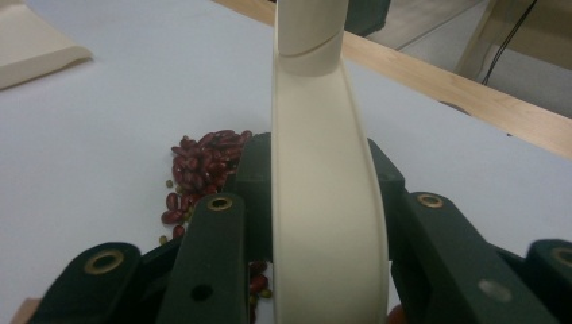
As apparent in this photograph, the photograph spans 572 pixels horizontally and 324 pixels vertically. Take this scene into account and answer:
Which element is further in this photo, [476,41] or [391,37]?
[391,37]

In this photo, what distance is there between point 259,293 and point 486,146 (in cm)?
19.8

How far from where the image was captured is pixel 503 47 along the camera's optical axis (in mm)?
1107

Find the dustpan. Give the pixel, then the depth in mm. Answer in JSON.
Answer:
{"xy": [34, 43], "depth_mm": 290}

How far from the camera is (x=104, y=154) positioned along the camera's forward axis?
0.20 meters

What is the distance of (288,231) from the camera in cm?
6.8

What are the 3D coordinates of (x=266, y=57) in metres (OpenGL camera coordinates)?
(-0.019, 0.106, -0.297)

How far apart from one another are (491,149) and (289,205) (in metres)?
0.21

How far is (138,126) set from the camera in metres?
0.22

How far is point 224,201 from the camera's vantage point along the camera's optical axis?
7.7 cm

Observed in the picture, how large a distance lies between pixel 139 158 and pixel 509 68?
1394mm

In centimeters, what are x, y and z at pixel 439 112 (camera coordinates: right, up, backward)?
(12.9, 4.1, -24.6)

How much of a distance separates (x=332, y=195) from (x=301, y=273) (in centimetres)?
2.0

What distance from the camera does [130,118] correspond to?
223 mm

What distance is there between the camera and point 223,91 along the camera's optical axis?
0.25 meters

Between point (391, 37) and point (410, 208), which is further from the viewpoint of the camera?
point (391, 37)

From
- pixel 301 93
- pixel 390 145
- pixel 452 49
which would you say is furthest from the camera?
pixel 452 49

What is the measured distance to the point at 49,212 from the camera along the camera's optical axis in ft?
0.54
